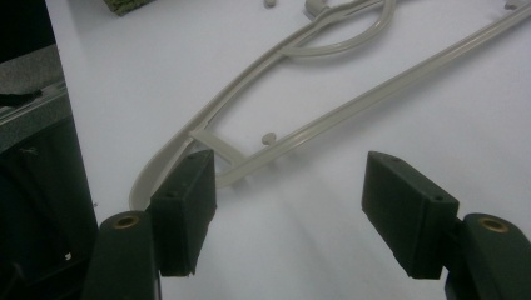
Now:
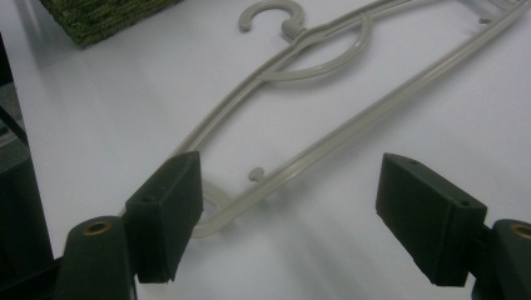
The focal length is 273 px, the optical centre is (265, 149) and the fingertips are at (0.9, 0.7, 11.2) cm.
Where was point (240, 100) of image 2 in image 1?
[260, 72]
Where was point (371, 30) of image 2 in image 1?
[393, 11]
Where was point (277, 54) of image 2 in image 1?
[298, 30]
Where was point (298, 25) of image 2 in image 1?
[321, 3]
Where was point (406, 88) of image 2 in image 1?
[418, 69]
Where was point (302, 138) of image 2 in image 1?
[314, 110]
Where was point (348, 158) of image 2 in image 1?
[355, 131]
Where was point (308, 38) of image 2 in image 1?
[330, 16]
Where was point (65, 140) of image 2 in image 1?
[101, 100]
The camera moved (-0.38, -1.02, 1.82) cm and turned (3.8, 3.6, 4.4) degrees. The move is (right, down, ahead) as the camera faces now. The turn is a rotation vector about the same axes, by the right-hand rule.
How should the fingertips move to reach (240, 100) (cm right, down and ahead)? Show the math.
In image 1: (260, 72)
Lens distortion: small
Without the rotation = (260, 72) rotated by (-3.8, -3.6, -4.4) degrees = (238, 92)
Parallax in y = 92 − 100 = -8 px, too small to triangulate
Depth ≈ 21.3 cm
Right of the camera = (x − centre x) × depth / focal length = (240 − 265) × 21.3 / 273 = -2.0 cm
Down from the camera = (y − centre y) × depth / focal length = (100 − 149) × 21.3 / 273 = -3.8 cm
From the fingertips = (right, down, depth) − fingertips = (-2.0, -3.8, 21.3) − (0.9, 0.7, 11.2) = (-2.9, -4.5, 10.1) cm
Between the fingers? no
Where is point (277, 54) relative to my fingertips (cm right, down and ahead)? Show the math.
In image 1: (298, 30)
Lens distortion: small
Without the rotation = (298, 30) rotated by (-3.8, -3.6, -4.4) degrees = (272, 50)
Parallax in x = 272 − 277 = -5 px, too small to triangulate
Depth ≈ 22.9 cm
Right of the camera = (x − centre x) × depth / focal length = (277 − 265) × 22.9 / 273 = 1.0 cm
Down from the camera = (y − centre y) × depth / focal length = (54 − 149) × 22.9 / 273 = -8.0 cm
From the fingertips = (right, down, depth) − fingertips = (1.0, -8.0, 22.9) − (0.9, 0.7, 11.2) = (0.1, -8.7, 11.7) cm
Between the fingers? no
